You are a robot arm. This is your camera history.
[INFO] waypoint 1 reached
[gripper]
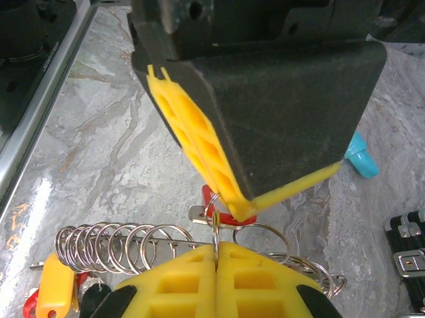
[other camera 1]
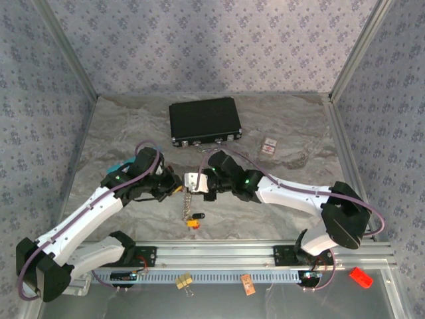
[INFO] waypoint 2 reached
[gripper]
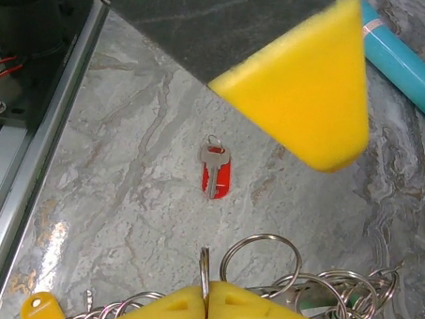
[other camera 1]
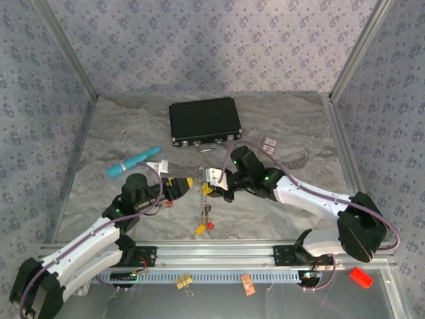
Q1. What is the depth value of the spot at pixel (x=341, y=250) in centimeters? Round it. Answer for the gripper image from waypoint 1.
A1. 29 centimeters

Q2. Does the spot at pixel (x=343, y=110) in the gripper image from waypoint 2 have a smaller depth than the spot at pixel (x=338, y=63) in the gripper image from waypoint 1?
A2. nope

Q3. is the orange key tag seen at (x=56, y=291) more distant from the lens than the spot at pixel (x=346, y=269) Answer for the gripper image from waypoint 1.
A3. nope

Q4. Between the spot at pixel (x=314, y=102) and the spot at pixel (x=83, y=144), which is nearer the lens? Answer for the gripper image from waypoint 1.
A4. the spot at pixel (x=314, y=102)

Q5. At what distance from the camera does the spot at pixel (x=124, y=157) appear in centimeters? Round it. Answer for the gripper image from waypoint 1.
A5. 26 centimeters

